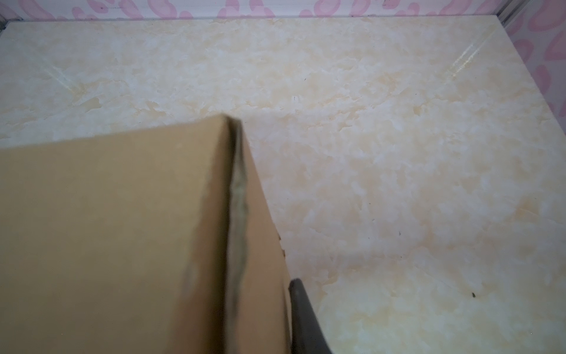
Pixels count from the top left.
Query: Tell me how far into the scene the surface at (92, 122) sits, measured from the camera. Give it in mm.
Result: About 355 mm.
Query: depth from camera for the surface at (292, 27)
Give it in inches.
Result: Close to 17.2 in.
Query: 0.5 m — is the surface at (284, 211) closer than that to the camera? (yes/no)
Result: yes
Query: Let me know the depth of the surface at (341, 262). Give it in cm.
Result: It's about 27.3 cm away.
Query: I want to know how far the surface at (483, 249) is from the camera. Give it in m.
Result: 0.277 m, roughly.
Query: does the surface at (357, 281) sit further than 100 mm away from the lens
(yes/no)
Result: yes
